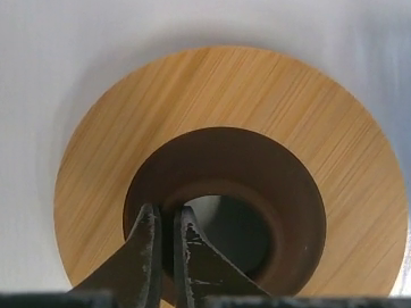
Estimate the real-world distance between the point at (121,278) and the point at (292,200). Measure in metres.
0.07
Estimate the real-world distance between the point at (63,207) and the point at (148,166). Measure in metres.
0.04
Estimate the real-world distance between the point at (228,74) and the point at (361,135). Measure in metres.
0.05
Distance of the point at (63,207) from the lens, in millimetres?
152
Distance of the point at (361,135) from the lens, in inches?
5
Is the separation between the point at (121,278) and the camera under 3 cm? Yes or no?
No
